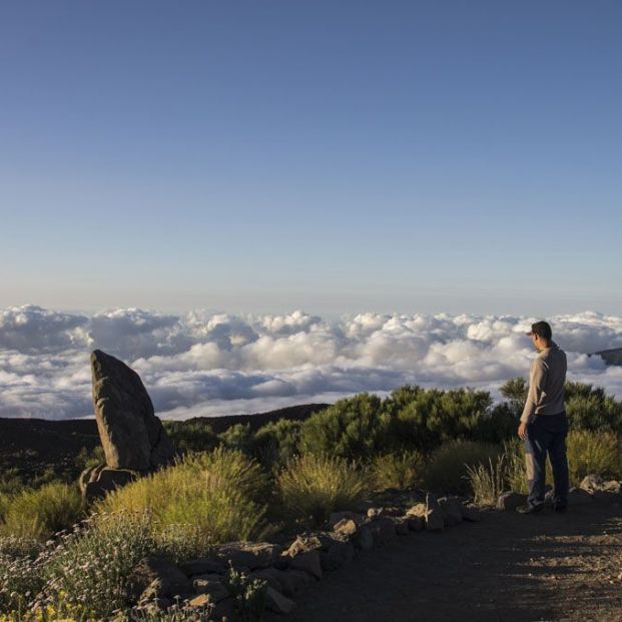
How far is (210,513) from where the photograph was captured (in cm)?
890

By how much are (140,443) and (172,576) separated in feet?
28.2

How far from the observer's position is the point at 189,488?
994 centimetres

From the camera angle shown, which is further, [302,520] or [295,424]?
[295,424]

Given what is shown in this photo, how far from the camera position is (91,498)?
1373 centimetres

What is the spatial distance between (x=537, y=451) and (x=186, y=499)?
460 cm

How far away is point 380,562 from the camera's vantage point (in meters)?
8.21

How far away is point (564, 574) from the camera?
25.4ft

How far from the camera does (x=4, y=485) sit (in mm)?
18031

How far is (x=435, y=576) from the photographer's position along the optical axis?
7734 millimetres

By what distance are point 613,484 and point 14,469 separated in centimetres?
1686

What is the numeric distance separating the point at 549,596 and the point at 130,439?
9637mm

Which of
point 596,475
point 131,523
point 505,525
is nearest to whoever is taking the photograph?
point 131,523

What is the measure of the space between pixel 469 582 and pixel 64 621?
3.89 metres

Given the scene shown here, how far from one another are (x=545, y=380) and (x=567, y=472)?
1417 millimetres

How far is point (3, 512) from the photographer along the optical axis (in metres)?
13.4

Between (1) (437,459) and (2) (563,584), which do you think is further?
(1) (437,459)

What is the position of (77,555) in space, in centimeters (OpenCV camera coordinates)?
(-217, 227, 709)

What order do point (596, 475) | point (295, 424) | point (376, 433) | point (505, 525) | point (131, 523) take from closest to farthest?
point (131, 523) < point (505, 525) < point (596, 475) < point (376, 433) < point (295, 424)

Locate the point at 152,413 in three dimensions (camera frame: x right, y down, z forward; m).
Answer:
(-3.32, 2.15, 16.03)

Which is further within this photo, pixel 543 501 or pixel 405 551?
pixel 543 501

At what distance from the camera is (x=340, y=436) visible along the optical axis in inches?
641

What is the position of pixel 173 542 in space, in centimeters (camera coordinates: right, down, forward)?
(-135, 228, 750)
